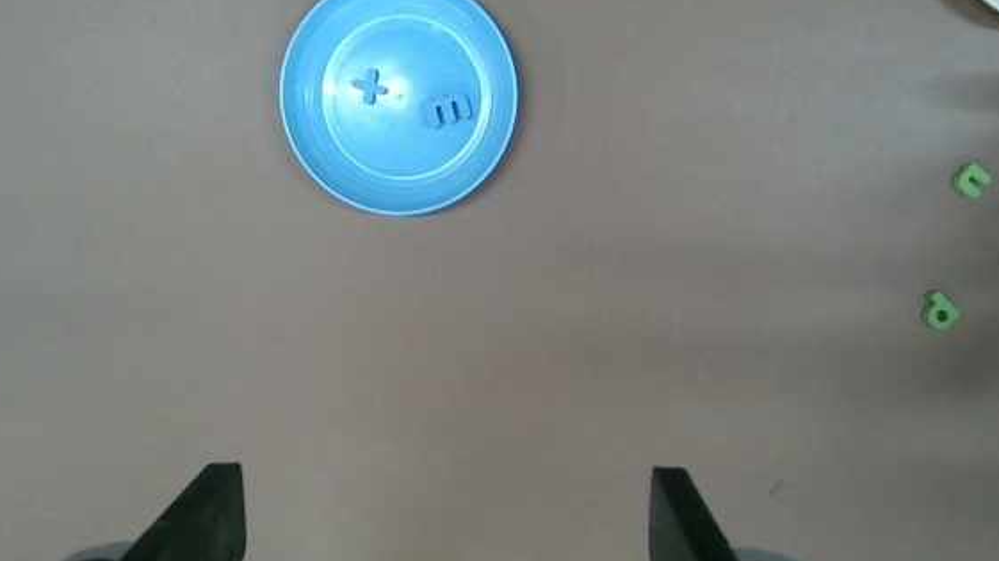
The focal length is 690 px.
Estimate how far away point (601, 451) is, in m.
0.644
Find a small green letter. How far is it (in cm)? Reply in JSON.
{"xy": [941, 312], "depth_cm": 61.8}
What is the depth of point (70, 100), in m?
0.603
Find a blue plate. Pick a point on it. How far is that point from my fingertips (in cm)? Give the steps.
Where the fingertips would meet: at (446, 505), depth ≈ 16.4 cm
Blue plate: at (399, 72), depth ≈ 59.1 cm
Ahead = object depth - fingertip depth = 59.1 - 16.4 = 42.7 cm
Right of the fingertips ≈ -6.7 cm
Down from the fingertips ≈ -21.0 cm
Total distance = sqrt(ahead^2 + right^2 + down^2) = sqrt(42.7^2 + (-6.7)^2 + (-21.0)^2) = 48.1 cm
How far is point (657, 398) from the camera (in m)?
0.636
